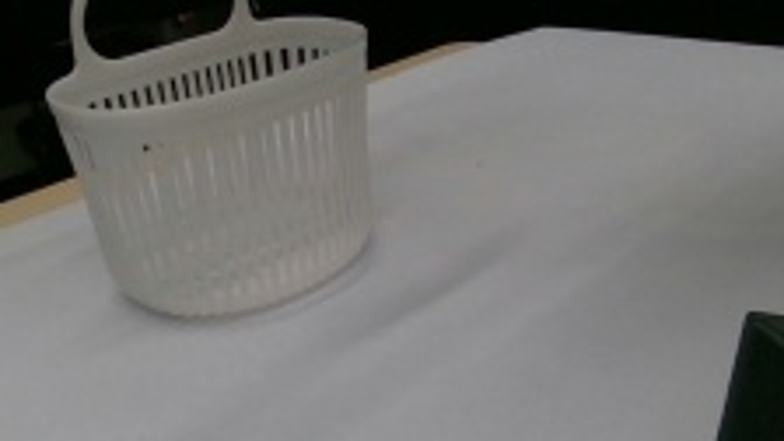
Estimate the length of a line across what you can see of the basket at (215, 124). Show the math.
Real size ≈ 12.2 cm
Opposite edges: (62, 127), (366, 115)
Size in the image = √((366 - 62)² + (127 - 115)²) = 304 px
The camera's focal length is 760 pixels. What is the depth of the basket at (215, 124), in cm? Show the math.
Distance from the camera = focal length × real size / size in the image = 760 × 12.2 / 304 = 30.5 cm
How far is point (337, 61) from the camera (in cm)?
29.6
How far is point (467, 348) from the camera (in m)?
0.288
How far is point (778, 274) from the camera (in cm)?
30.7
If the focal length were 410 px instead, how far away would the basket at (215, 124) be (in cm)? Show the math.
Distance from the camera = focal length × real size / size in the image = 410 × 12.2 / 304 = 16.5 cm
